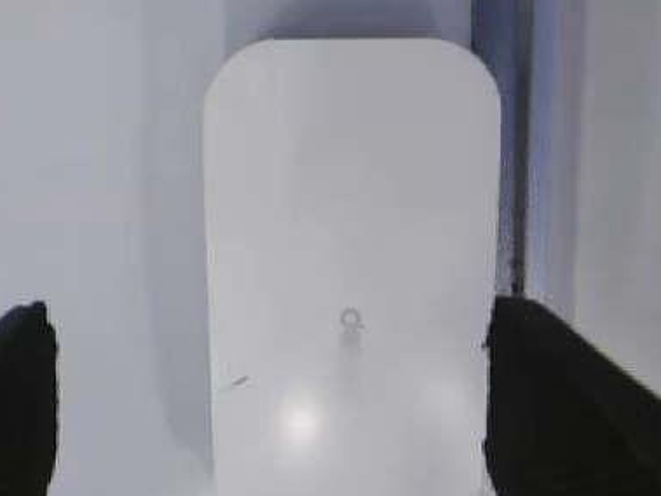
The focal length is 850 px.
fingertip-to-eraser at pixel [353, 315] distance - 0.067 m
